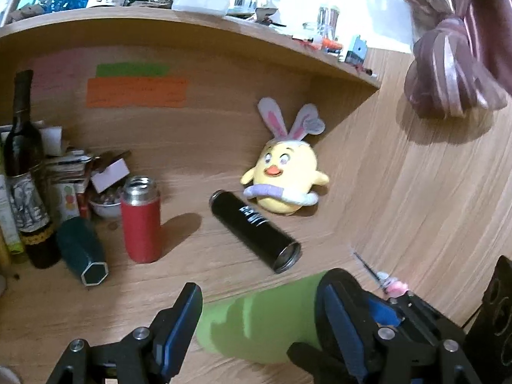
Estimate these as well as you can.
please estimate depth for the teal hexagonal tube @ (82, 251)
Measure in m.
Answer:
About 0.249 metres.
I'd like to know the distance between the yellow chick plush @ (284, 178) and the teal hexagonal tube @ (82, 251). Measure in m.
Answer:
About 0.415 metres.
which of the red flask @ (141, 220) and the yellow chick plush @ (284, 178) does the camera see from farther away
Answer:
The yellow chick plush.
Not the length, the width: how wide is the black cylinder @ (255, 236)? Measure in m.
Answer:
About 0.060 metres.
what depth is the wooden desk @ (207, 255) at
Measure in m.
Answer:
About 0.399 metres.
